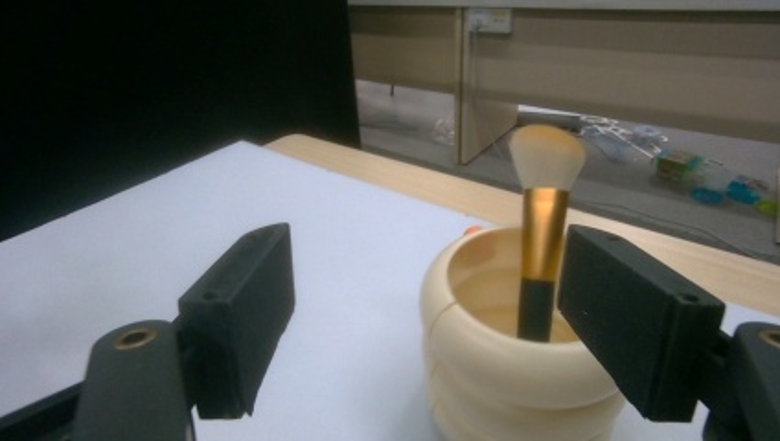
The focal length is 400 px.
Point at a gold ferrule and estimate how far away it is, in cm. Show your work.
Pixel: (545, 201)
Endpoints: (545, 188), (545, 280)
Size in pixels = 280 - 188 = 92 px
Real size ≈ 4.5 cm
Depth = focal length * real size / size in pixels = 400 * 4.5 / 92 = 19.6 cm
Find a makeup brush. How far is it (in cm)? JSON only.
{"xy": [549, 151], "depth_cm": 19.0}
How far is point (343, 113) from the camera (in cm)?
144.1
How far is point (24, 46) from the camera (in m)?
0.728
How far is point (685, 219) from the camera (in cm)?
134.8
